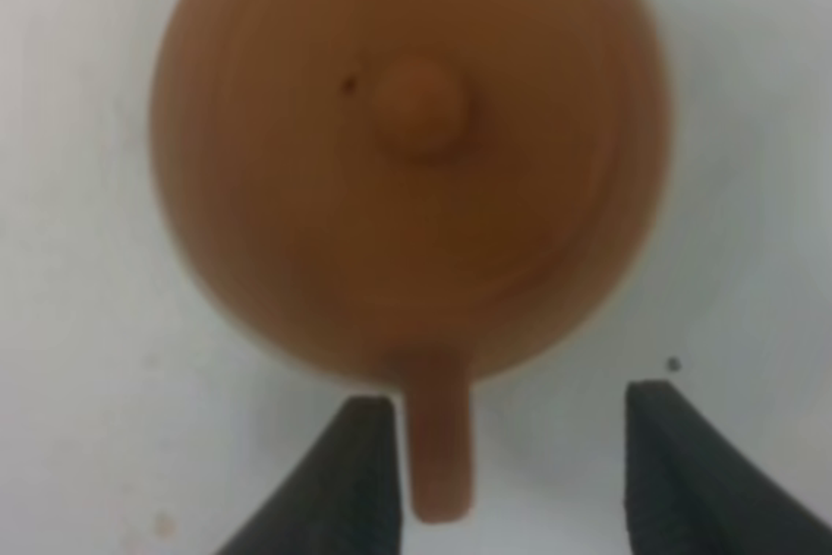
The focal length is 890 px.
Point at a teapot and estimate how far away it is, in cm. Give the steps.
Location: (412, 139)
Edges: (178, 6), (608, 290)
Size in pixels = √((608 - 178)² + (290 - 6)²) = 515 px
Physical size ≈ 10.9 cm
Depth = focal length · physical size / size in pixels = 890 · 10.9 / 515 = 18.8 cm
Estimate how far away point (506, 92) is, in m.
0.189
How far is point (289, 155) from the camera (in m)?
0.183
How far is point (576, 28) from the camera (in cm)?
19.5
